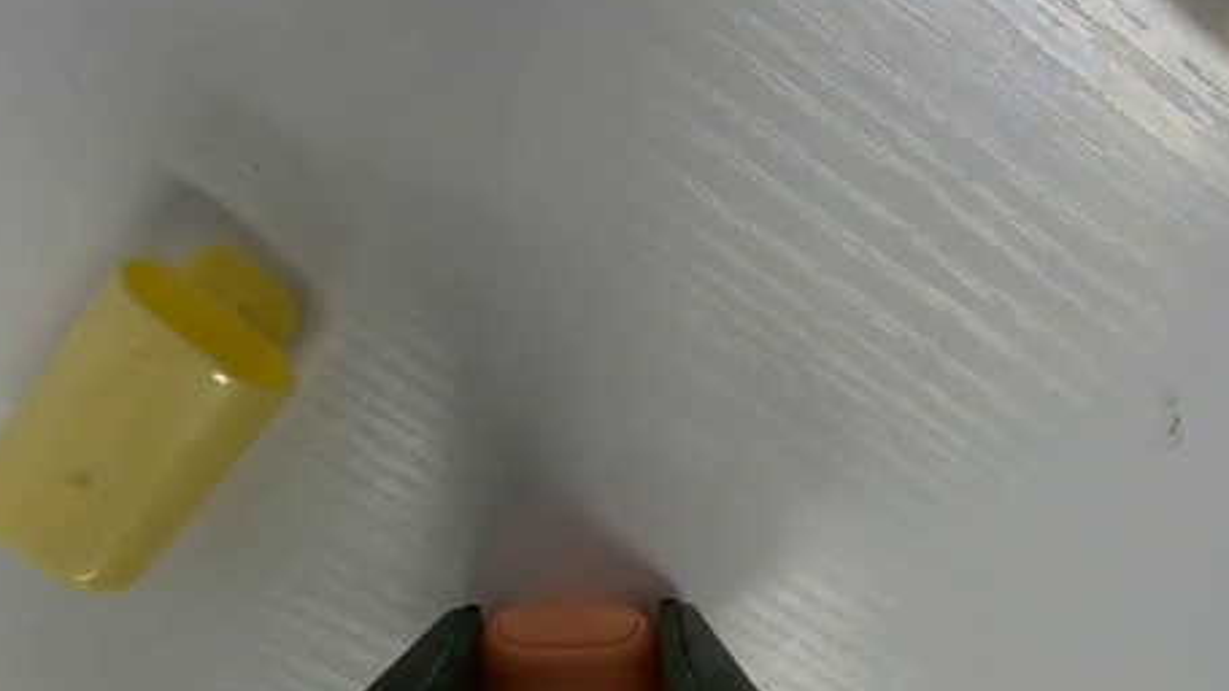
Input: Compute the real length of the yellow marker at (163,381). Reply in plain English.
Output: I'd put the yellow marker at (163,381) at 0.047 metres.
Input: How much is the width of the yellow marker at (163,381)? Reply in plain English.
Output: Around 0.023 metres across.
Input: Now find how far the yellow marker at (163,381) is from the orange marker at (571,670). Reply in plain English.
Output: 0.059 metres or so.
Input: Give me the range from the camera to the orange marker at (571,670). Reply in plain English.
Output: That's 0.133 metres.
